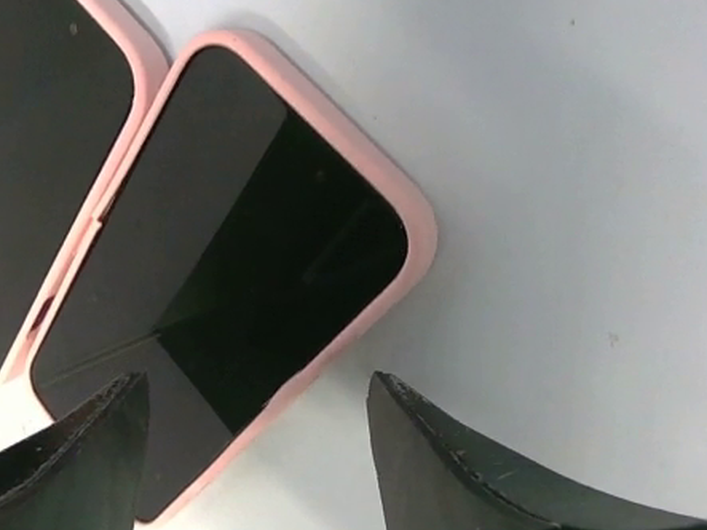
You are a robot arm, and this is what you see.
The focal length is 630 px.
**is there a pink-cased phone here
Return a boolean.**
true

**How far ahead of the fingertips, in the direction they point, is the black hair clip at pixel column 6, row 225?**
I can't find the black hair clip in this picture.

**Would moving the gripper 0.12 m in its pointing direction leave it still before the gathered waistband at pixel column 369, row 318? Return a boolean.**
I don't see the gathered waistband anywhere in the frame.

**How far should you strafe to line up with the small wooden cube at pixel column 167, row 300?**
This photo doesn't show any small wooden cube.

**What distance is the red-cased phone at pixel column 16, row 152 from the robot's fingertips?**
approximately 0.105 m

